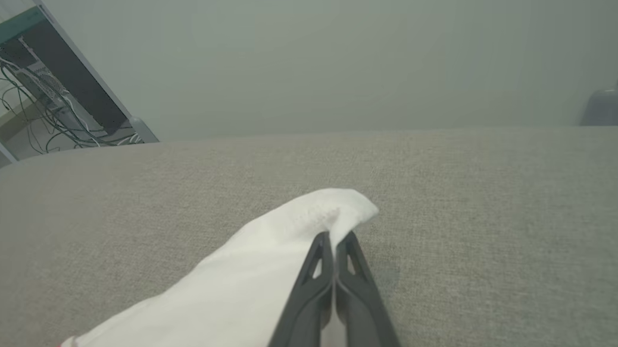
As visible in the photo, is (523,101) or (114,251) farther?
(523,101)

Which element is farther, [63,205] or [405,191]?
[63,205]

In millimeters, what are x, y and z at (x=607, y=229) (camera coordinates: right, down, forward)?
(136, 24, 118)

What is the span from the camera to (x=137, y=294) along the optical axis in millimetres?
164

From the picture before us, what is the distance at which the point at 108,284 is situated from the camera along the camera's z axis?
177mm

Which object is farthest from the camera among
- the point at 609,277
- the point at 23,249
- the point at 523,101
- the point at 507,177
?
the point at 523,101

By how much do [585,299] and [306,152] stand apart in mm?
187

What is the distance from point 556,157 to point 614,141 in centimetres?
3.8

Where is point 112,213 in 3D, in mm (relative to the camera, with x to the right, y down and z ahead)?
(-156, 32, 240)

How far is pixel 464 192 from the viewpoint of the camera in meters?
0.159

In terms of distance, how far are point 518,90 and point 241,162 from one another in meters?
0.412

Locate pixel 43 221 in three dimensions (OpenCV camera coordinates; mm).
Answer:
(-235, 43, 267)

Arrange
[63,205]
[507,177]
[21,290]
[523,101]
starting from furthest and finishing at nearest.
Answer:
[523,101] > [63,205] > [21,290] > [507,177]

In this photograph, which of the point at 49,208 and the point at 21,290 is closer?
the point at 21,290

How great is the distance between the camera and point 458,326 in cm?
10.4

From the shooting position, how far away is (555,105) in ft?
1.361

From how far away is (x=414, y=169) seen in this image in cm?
18.5

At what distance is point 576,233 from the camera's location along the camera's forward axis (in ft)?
0.398

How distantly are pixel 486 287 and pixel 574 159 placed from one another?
0.349 ft

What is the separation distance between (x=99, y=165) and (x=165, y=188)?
0.136 m

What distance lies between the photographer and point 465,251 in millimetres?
130

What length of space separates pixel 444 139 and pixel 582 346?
0.475 feet

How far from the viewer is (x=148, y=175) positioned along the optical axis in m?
0.277
